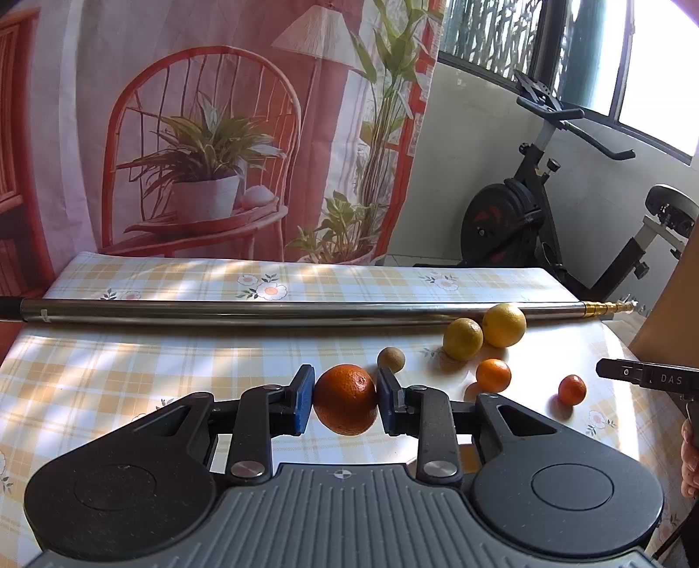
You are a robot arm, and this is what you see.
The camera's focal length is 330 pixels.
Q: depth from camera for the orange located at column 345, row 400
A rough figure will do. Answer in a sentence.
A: The orange located at column 345, row 400 appears at a camera distance of 5 inches.
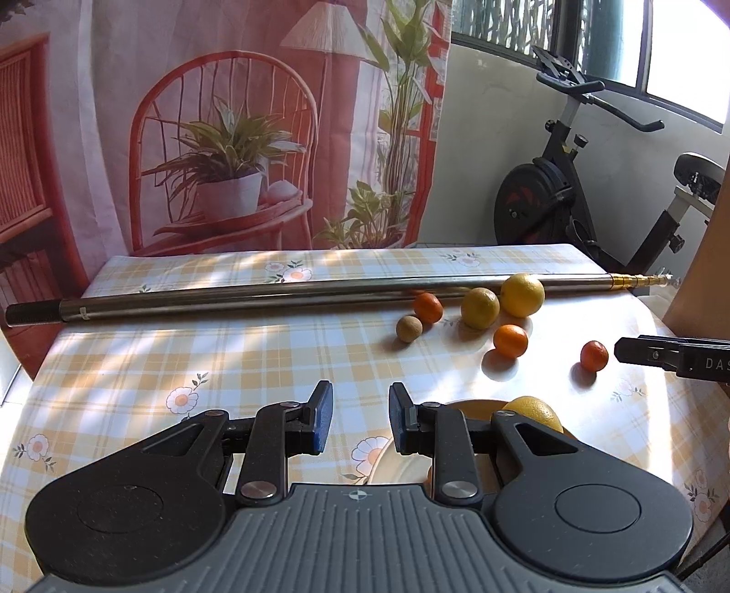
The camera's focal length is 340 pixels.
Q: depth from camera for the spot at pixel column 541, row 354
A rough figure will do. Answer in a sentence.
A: The spot at pixel column 541, row 354 appears at a camera distance of 14 inches.
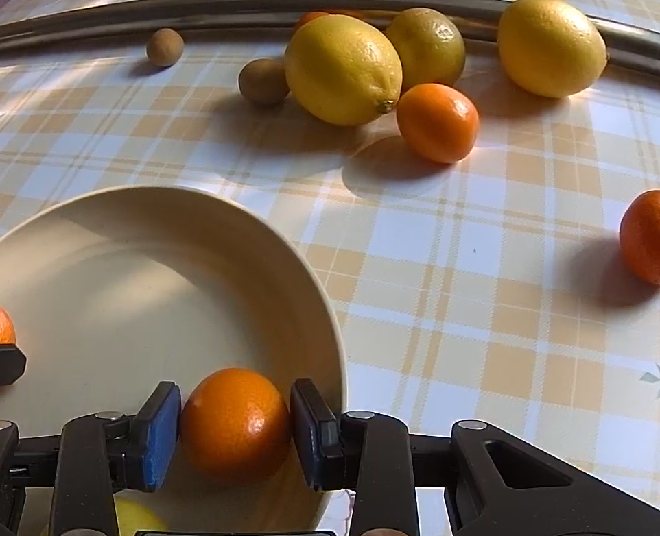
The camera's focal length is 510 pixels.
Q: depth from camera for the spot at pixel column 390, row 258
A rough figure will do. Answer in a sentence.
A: The spot at pixel column 390, row 258 appears at a camera distance of 8 inches.
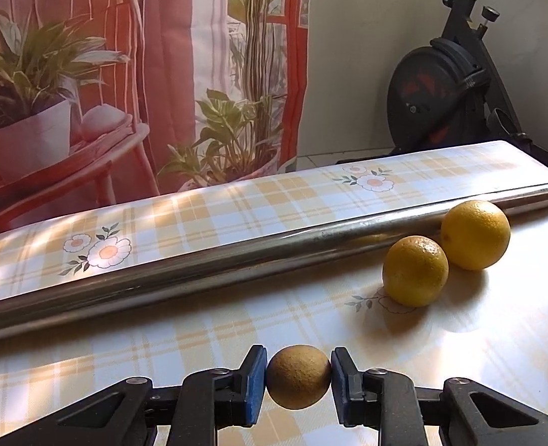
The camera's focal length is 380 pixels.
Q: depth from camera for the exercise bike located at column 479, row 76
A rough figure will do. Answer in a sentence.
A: The exercise bike located at column 479, row 76 appears at a camera distance of 37 inches.
